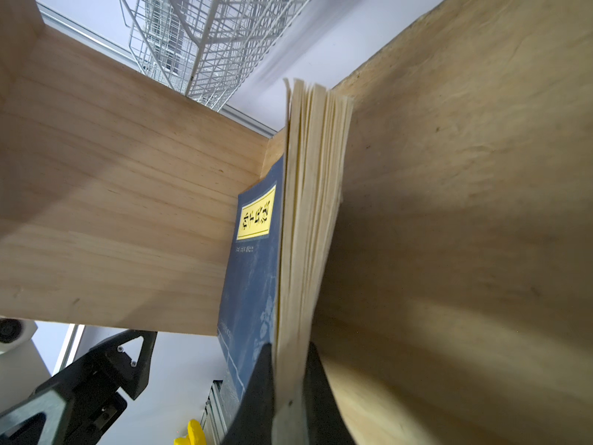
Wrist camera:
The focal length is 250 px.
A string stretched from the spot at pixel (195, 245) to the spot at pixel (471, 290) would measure 0.214 m.
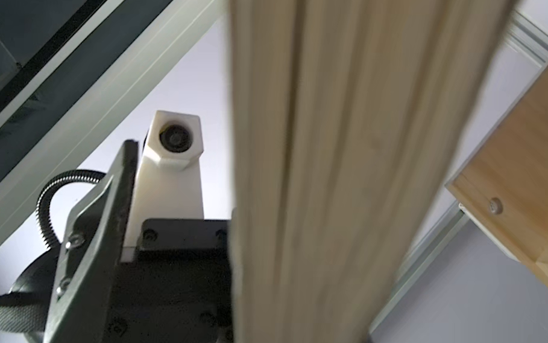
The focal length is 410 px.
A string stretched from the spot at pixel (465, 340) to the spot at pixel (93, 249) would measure 0.638 m.
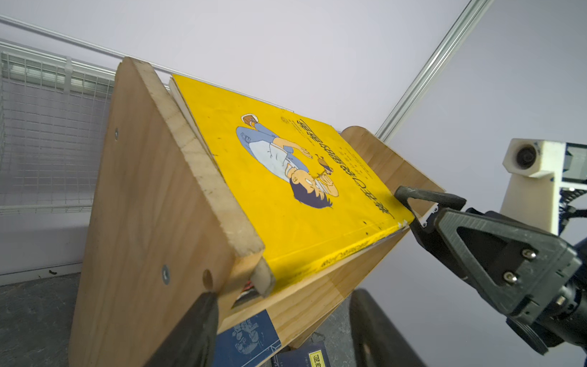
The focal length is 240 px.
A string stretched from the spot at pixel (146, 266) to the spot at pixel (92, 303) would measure 0.174 m.
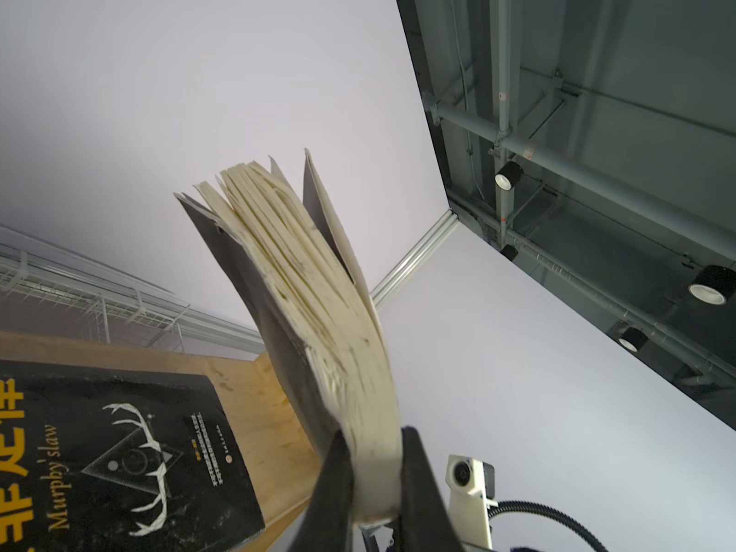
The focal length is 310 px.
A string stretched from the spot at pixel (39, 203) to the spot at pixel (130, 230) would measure 0.084 m.
